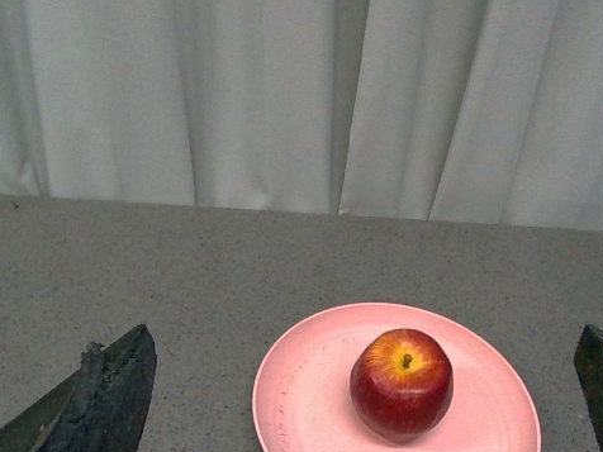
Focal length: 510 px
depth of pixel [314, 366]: 45 centimeters
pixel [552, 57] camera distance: 59 centimeters
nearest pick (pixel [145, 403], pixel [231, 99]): pixel [145, 403]
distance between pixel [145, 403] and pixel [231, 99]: 58 centimeters
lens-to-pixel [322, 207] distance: 70 centimeters
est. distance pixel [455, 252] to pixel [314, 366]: 28 centimeters
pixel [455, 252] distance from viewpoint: 64 centimeters
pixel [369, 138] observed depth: 64 centimeters
